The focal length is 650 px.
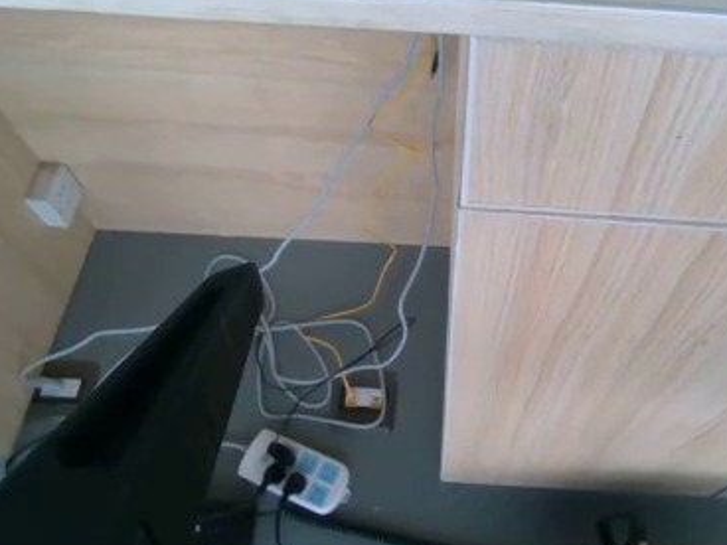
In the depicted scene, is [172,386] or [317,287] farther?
[317,287]

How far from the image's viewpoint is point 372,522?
99.7cm

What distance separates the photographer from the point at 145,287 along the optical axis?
4.022ft

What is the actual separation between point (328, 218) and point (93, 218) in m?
0.430

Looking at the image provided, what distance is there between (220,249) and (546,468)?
0.702 metres

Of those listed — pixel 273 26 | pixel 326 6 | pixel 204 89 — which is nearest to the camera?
pixel 326 6

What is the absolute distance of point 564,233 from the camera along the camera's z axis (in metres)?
0.403

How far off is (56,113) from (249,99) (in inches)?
11.86

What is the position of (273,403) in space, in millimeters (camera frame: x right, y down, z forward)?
(-142, 214, 1096)

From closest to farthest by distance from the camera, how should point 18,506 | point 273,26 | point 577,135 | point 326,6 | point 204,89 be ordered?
point 18,506
point 326,6
point 577,135
point 273,26
point 204,89

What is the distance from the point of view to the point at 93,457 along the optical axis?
0.089 m

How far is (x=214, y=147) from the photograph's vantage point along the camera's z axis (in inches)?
41.98

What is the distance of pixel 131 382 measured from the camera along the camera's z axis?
0.097m

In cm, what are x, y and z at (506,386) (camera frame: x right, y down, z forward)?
(13.9, 11.0, 62.3)

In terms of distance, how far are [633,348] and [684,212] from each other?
0.629 feet

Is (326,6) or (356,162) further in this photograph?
(356,162)

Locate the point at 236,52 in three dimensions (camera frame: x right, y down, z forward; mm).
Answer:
(-160, -284, 903)

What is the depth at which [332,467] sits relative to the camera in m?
1.029

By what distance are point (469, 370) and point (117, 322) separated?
78.4 centimetres

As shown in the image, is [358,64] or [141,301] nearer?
[358,64]

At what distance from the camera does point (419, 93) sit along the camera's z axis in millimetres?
908

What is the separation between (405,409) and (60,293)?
0.620 meters

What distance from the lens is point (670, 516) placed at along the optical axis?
95.0 centimetres
